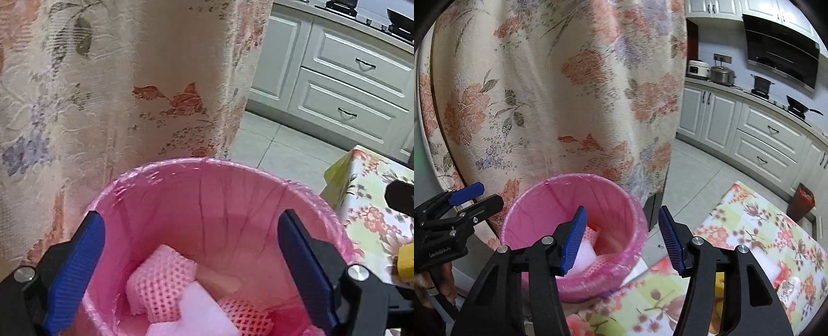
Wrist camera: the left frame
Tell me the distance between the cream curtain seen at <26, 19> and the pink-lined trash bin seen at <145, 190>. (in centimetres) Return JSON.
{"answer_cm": 21.6}
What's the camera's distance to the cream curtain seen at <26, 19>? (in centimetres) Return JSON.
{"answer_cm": 10.1}
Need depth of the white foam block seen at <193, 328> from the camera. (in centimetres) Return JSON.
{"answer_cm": 27.8}
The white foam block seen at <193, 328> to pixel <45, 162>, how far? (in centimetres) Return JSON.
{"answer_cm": 22.7}
